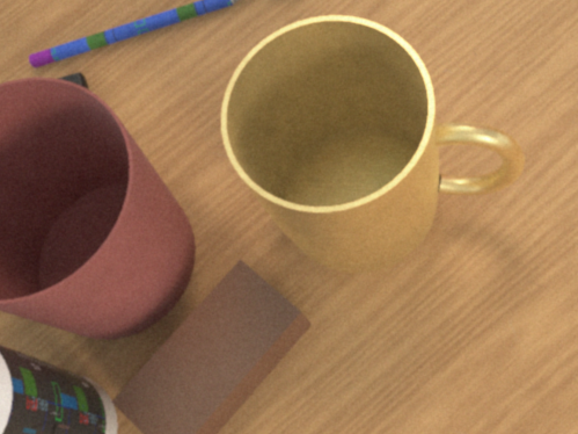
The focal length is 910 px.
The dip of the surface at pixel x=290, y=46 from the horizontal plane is 90°.
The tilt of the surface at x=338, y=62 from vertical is 1°.
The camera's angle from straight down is 22°.
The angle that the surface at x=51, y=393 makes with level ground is 90°.
